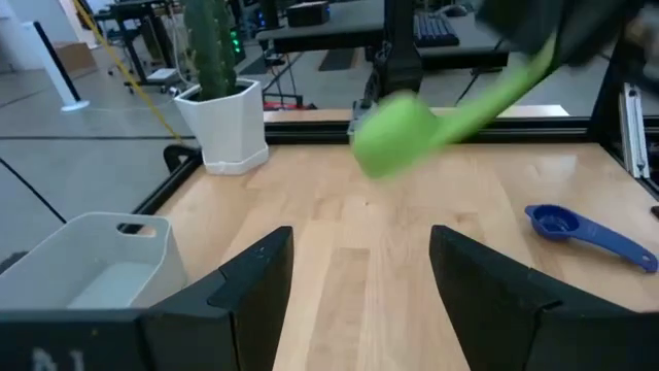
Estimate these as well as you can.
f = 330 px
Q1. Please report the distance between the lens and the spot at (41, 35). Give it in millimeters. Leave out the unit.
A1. 3454

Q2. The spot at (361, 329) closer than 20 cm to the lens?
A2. no

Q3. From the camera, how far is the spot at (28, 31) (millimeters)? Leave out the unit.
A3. 3383

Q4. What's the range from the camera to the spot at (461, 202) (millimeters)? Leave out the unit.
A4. 473

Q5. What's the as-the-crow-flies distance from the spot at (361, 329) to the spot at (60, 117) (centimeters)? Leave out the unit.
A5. 443.4

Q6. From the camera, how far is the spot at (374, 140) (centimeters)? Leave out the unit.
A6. 20.5

